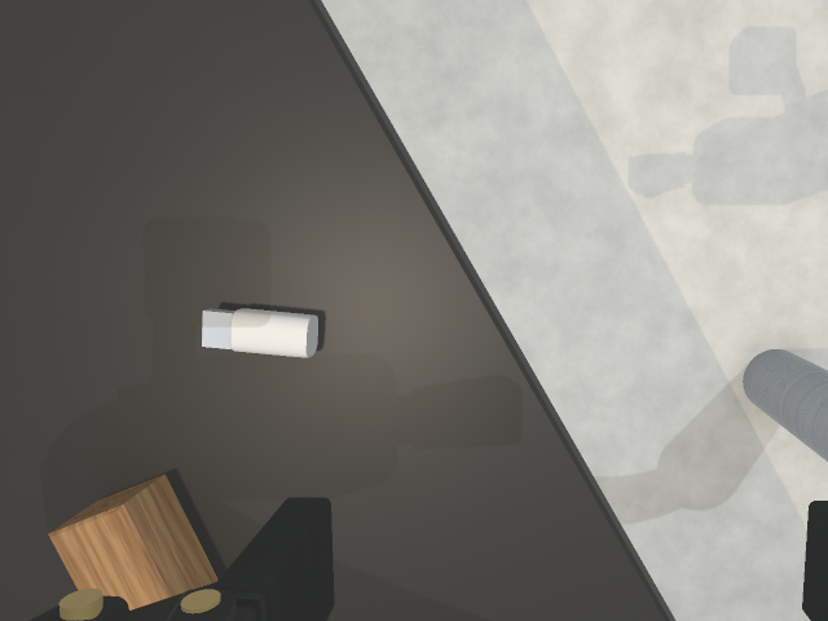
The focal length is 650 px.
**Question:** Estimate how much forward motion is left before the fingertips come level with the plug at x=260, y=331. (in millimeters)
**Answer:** The plug at x=260, y=331 is 153 mm ahead.

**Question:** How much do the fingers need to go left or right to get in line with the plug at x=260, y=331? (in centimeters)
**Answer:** Maybe 11.5 cm left.

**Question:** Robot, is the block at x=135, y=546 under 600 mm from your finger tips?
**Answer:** yes

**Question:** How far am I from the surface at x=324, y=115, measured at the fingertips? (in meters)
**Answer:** That's about 0.217 m.

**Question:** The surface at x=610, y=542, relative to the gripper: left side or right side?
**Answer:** Right.

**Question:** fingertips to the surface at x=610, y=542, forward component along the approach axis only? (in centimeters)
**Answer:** Roughly 17.1 cm ahead of the tips.

